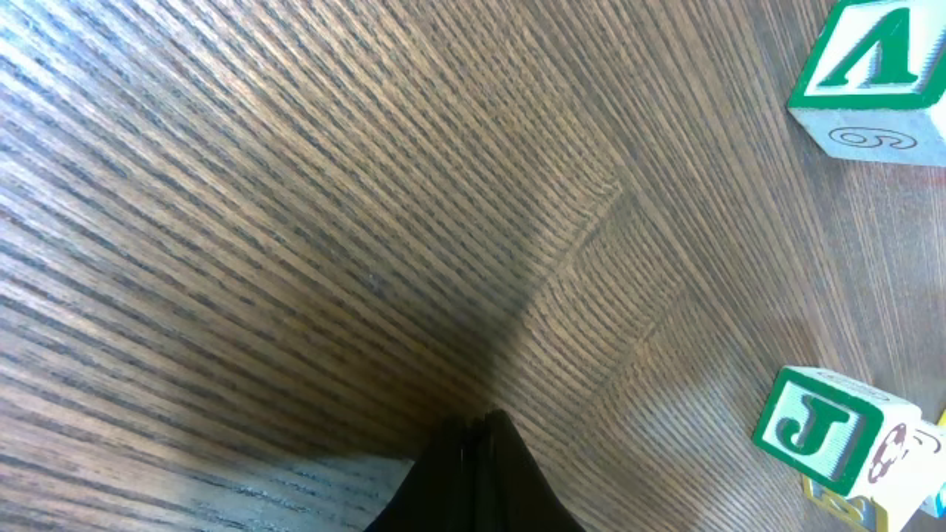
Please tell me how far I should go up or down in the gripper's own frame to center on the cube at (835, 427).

3.4cm down

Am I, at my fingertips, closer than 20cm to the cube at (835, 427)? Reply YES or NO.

YES

